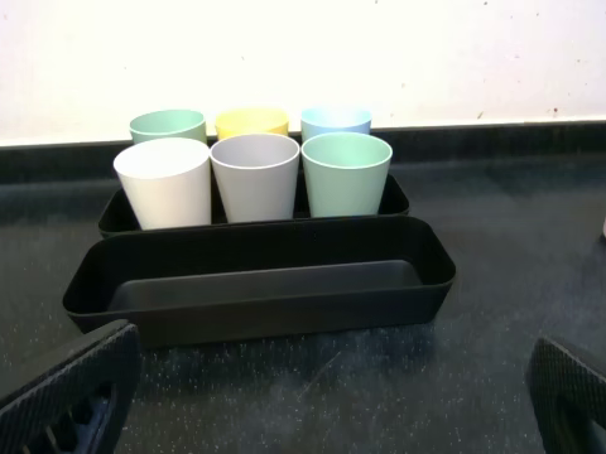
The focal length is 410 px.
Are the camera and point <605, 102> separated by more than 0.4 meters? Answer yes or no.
Yes

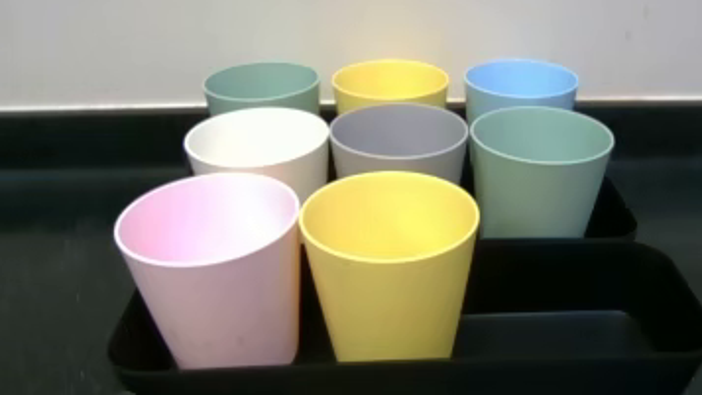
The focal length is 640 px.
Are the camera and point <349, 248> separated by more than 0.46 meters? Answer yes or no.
No

